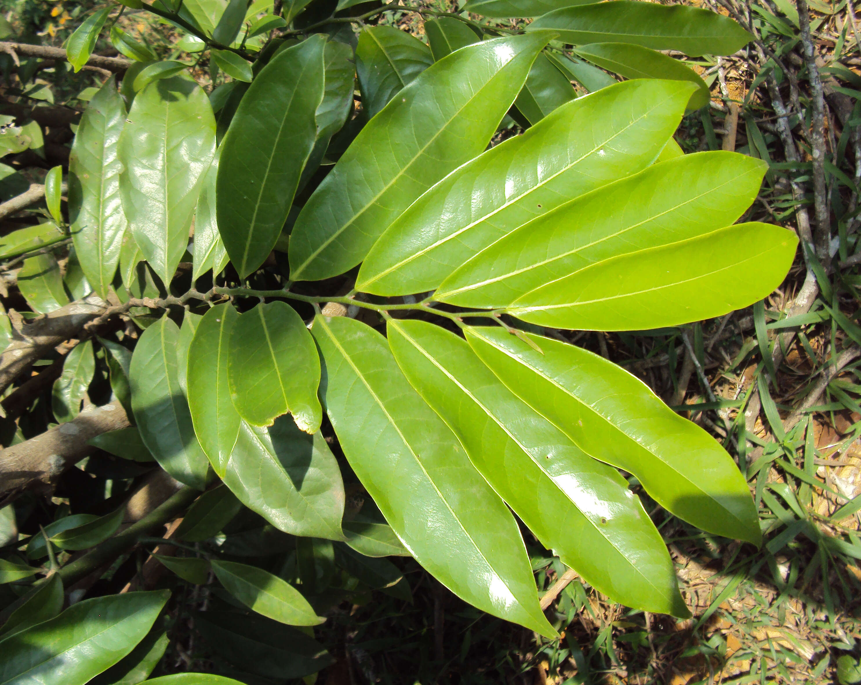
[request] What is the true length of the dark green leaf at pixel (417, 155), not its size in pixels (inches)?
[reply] 5.6 in
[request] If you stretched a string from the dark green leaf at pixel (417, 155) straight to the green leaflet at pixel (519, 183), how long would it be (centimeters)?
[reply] 4.5 cm
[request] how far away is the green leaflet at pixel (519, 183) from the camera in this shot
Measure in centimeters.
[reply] 23.9 cm
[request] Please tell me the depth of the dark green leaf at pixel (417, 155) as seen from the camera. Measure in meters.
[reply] 0.256 m
